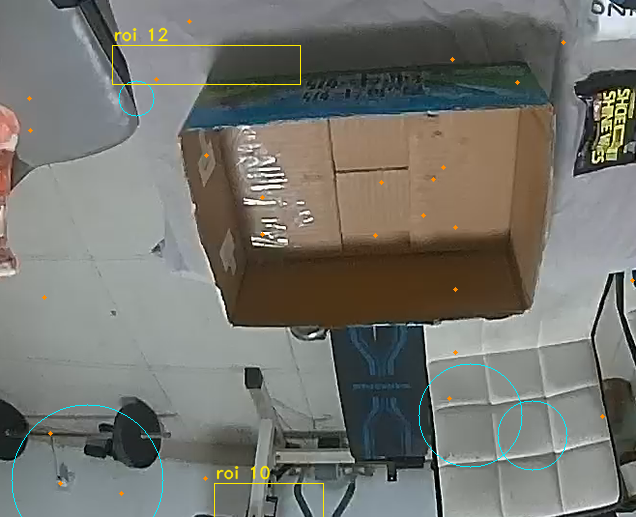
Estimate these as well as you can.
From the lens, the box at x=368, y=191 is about 0.66 metres away.
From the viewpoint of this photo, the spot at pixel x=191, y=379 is 2.26 metres away.
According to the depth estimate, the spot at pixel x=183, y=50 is 0.56 metres from the camera.
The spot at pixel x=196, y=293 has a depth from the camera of 1.91 metres.
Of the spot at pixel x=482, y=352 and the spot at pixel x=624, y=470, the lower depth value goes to the spot at pixel x=482, y=352.
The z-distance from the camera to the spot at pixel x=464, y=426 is 1.25 metres.
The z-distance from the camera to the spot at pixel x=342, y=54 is 0.55 metres.
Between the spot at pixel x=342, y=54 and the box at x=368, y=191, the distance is 0.17 metres.
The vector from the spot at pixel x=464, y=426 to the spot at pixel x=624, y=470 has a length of 1.12 metres.
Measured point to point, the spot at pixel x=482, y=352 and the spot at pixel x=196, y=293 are 0.96 metres apart.
